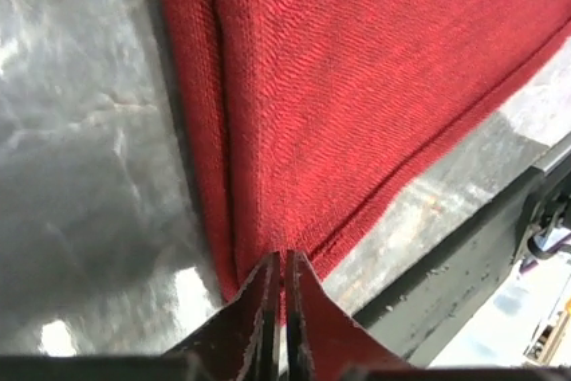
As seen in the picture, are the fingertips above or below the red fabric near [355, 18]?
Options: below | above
below
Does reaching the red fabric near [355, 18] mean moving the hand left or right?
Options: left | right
right
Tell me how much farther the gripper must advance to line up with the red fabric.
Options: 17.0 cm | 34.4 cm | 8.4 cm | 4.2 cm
4.2 cm
